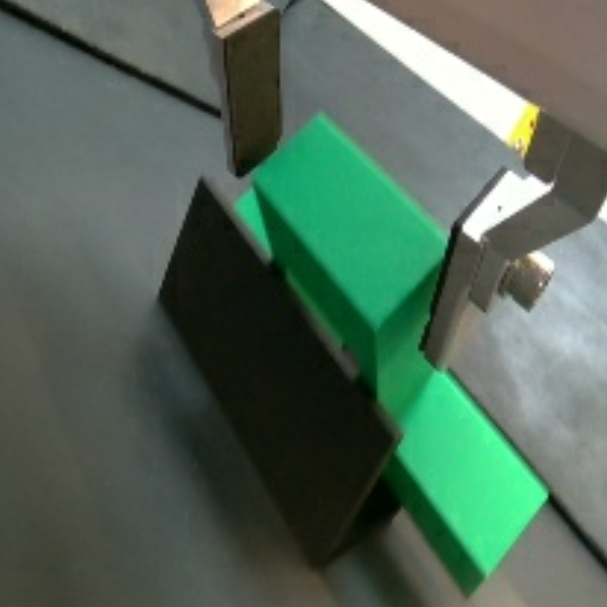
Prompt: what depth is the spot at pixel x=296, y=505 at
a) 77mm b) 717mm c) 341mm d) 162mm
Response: d

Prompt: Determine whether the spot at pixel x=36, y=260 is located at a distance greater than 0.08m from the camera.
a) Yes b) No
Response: a

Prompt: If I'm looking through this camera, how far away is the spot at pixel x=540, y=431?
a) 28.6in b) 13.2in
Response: b

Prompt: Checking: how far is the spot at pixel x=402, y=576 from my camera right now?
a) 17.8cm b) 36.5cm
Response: a

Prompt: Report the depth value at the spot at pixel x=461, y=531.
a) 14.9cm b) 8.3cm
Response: a

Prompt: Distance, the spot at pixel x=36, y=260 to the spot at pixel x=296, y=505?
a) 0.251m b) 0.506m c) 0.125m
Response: c

